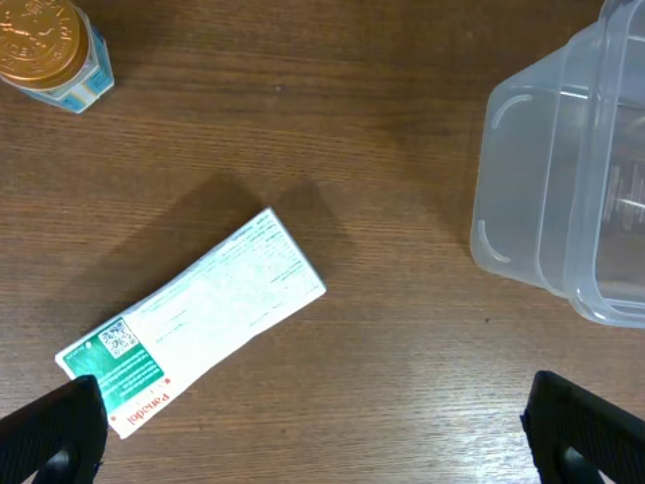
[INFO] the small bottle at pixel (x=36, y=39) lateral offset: 10.7 centimeters to the left
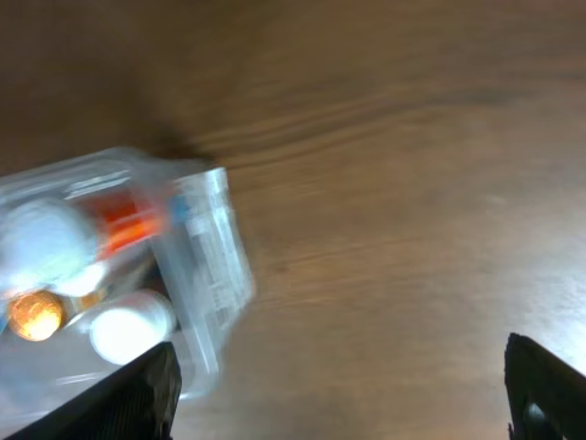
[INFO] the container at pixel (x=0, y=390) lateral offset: 30.3 centimeters to the left
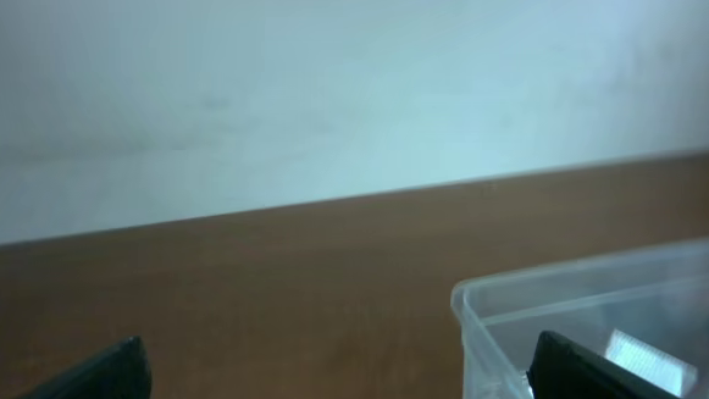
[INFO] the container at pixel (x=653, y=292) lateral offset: 23.2 centimeters to the right
